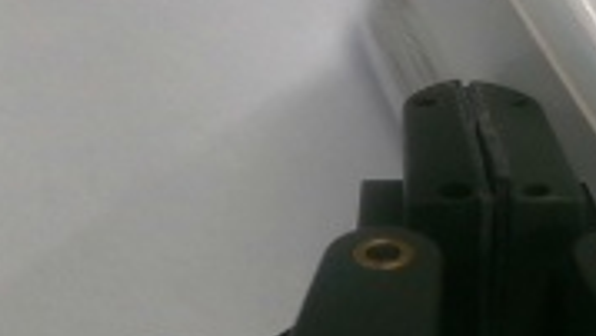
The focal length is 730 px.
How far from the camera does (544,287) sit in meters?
0.082

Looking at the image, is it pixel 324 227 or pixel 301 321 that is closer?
pixel 301 321

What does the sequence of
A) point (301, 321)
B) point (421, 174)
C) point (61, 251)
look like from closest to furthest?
point (301, 321) < point (421, 174) < point (61, 251)

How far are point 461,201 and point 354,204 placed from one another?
5.2cm

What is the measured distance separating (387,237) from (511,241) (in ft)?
0.049

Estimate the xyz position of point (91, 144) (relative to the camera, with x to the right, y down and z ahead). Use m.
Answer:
(-0.035, -0.004, 0.131)

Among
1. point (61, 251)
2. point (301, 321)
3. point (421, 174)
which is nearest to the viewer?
point (301, 321)

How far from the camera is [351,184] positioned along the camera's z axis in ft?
0.448

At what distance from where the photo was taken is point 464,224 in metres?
0.084

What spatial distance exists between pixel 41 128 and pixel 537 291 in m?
0.089

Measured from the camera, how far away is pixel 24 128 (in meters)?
0.131

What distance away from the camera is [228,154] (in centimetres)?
13.5

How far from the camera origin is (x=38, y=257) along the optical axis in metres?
0.122

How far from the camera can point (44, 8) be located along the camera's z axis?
0.464ft

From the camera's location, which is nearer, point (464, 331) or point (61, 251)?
point (464, 331)

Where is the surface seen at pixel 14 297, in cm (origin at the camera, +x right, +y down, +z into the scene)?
(-4.2, 2.0, 11.9)

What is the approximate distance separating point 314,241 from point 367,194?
3.6 cm

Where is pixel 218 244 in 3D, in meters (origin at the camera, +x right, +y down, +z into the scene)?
(-0.013, 0.013, 0.127)

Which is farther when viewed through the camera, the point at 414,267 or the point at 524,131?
the point at 524,131

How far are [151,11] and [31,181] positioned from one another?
40 millimetres

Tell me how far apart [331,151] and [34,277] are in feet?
0.178

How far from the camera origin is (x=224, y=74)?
0.142m

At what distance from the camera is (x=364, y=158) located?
0.139 m
